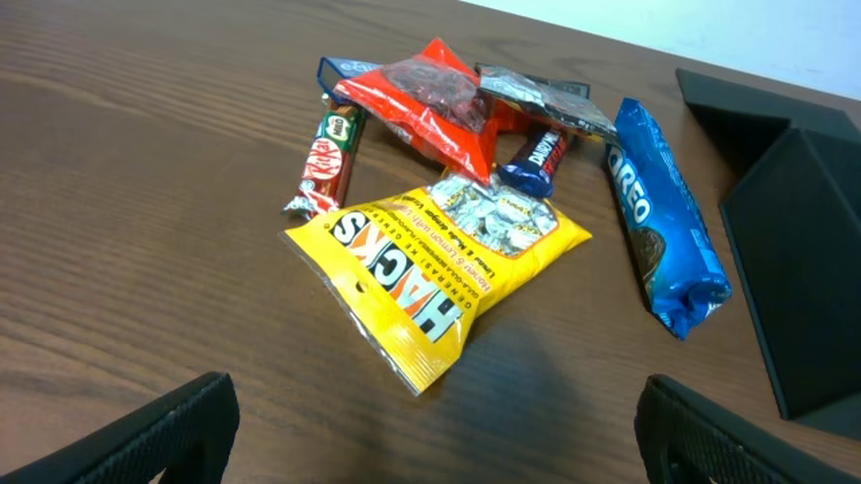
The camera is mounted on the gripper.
Operator: Please determine the vector pointing from the gripper's fingertips to the blue packet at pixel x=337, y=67, with components in cm along the camera axes (x right, y up, z backward).
Robot: (-7.0, 16.1, -22.2)
Operator: Estimate where the blue Oreo pack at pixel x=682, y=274 is relative to the camera in 3D, returning x, y, z in cm with axes x right, y up, z backward.
Robot: (14.2, -1.8, -24.9)
